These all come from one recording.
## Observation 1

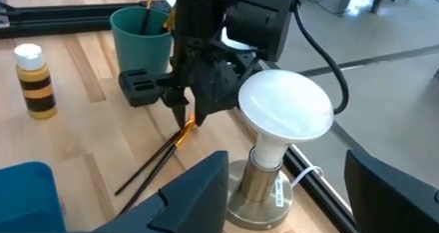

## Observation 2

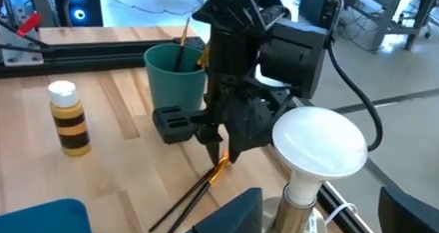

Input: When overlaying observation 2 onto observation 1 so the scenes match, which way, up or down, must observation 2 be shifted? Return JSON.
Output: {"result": "up"}
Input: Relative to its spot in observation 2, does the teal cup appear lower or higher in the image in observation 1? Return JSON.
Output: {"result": "higher"}
